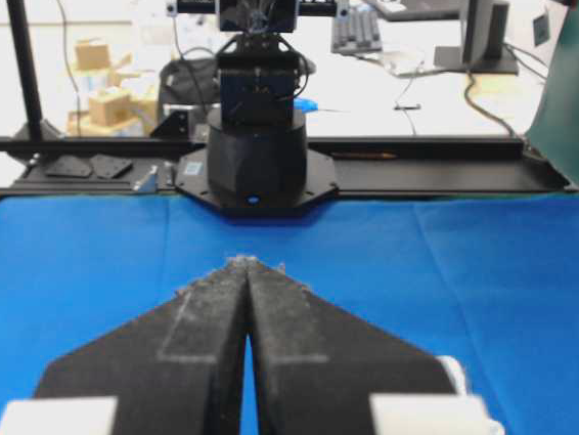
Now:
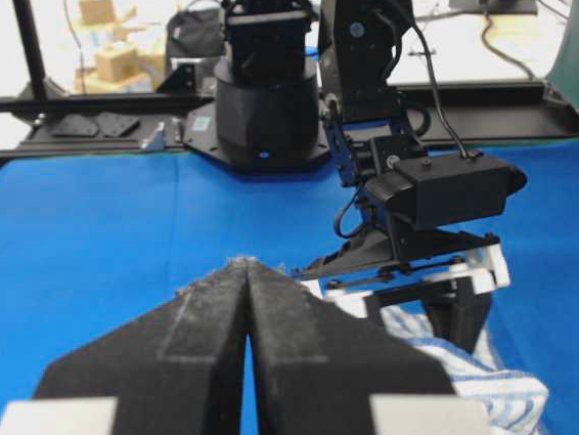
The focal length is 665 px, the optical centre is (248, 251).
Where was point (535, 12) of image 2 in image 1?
[516, 72]
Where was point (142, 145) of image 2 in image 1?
[134, 187]
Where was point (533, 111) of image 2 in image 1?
[512, 165]
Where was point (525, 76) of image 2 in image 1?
[505, 132]
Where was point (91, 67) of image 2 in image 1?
[85, 110]
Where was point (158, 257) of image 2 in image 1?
[146, 296]
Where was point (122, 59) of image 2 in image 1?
[114, 104]
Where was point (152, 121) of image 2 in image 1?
[145, 164]
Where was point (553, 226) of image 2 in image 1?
[531, 276]
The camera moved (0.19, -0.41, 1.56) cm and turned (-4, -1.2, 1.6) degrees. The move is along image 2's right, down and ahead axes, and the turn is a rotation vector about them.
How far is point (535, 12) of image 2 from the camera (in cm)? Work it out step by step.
In image 1: (516, 72)
Lens distortion: small
Corrected for the turn = (516, 72) rotated by (4, 1.2, -1.6) degrees = (533, 11)
Shift in x = 533 - 535 = -2 px, too small to triangulate
Estimated depth ~ 126.3 cm
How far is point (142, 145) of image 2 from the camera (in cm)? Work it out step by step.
In image 1: (134, 187)
Lens distortion: small
Corrected for the turn = (134, 187) rotated by (4, 1.2, -1.6) degrees = (145, 143)
Shift in x = 145 - 142 = 3 px, too small to triangulate
Estimated depth ~ 76.8 cm
